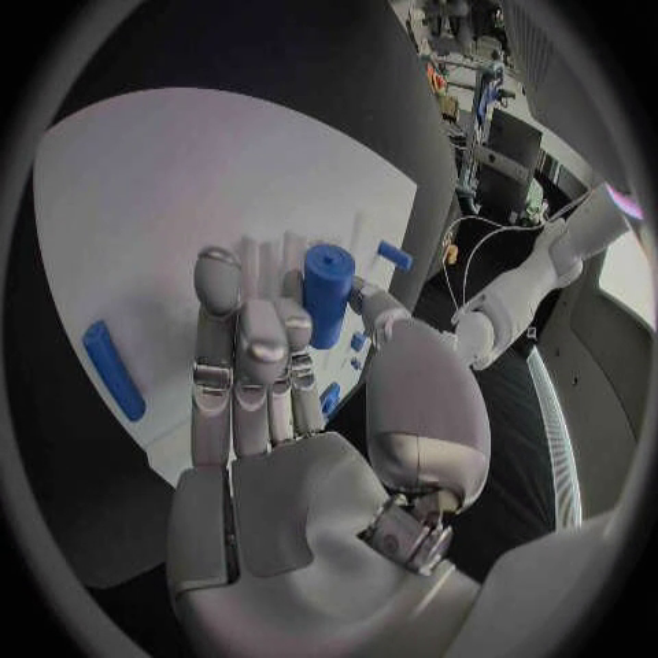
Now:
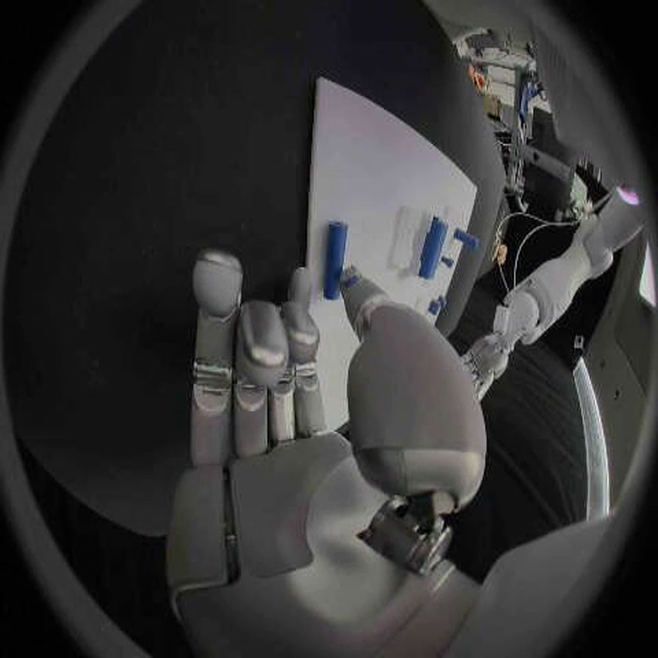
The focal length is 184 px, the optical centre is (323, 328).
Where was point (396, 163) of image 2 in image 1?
[216, 166]
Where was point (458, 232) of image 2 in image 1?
[383, 247]
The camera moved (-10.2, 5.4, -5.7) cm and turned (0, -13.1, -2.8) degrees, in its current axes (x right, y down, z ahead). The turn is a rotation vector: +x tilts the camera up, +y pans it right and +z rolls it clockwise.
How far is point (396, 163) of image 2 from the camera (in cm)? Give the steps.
Match in image 1: (216, 166)
Lens distortion: too large to triangulate
Estimated depth ≈ 13.9 cm
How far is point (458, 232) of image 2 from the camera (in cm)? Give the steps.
Match in image 1: (383, 247)
Lens distortion: too large to triangulate
Estimated depth ≈ 24.5 cm
